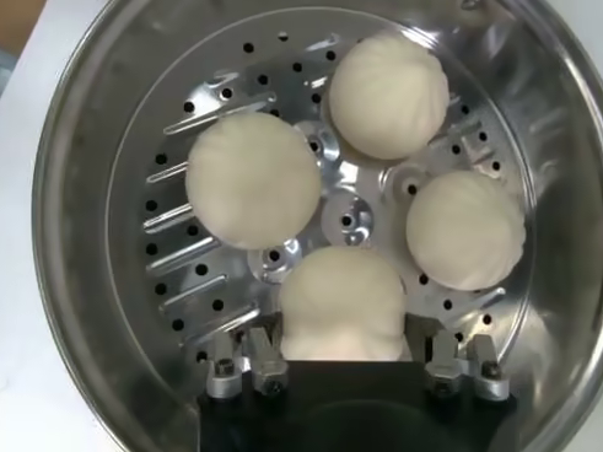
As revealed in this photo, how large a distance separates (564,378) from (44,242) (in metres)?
0.256

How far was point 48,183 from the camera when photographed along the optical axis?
0.167 metres

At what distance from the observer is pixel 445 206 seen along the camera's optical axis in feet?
0.760

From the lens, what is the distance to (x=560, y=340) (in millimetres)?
222

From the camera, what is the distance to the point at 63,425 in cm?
35.0

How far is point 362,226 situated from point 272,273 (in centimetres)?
6.5

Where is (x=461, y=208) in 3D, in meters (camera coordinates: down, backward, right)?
(-0.010, -0.227, 0.092)

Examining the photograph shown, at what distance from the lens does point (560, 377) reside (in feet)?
0.679

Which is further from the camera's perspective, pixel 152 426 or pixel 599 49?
pixel 599 49

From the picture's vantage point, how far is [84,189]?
189 millimetres

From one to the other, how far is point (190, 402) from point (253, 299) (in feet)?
0.214

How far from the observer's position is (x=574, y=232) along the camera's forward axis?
0.234 meters

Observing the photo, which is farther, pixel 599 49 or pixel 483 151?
pixel 599 49

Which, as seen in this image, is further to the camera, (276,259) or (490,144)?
(490,144)

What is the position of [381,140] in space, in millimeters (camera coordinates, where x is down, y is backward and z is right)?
(-51, -237, 48)

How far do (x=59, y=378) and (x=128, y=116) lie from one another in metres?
0.257

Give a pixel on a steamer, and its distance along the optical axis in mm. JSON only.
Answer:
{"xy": [565, 184], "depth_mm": 241}

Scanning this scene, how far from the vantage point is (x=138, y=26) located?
0.615ft
